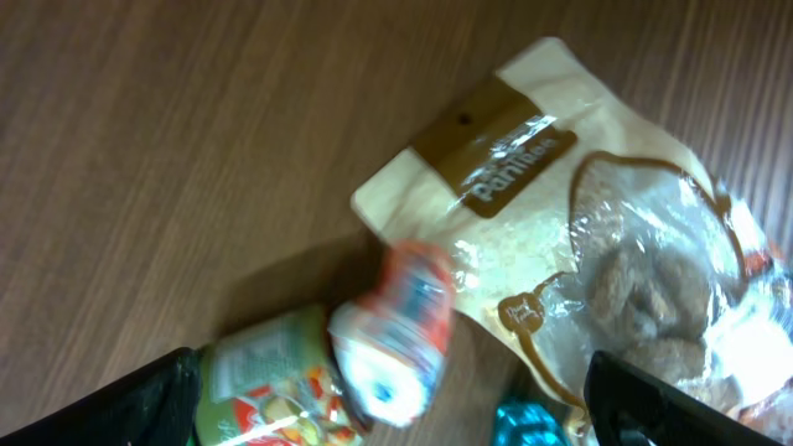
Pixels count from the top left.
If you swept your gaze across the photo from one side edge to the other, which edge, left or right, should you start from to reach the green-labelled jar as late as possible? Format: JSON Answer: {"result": "right"}
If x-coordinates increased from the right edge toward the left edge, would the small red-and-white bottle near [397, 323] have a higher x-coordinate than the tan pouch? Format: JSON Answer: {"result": "yes"}
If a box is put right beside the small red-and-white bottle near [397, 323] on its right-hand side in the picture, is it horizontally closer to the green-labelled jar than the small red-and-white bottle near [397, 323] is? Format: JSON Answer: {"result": "no"}
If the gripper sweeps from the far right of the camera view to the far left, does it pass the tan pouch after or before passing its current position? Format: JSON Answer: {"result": "before"}
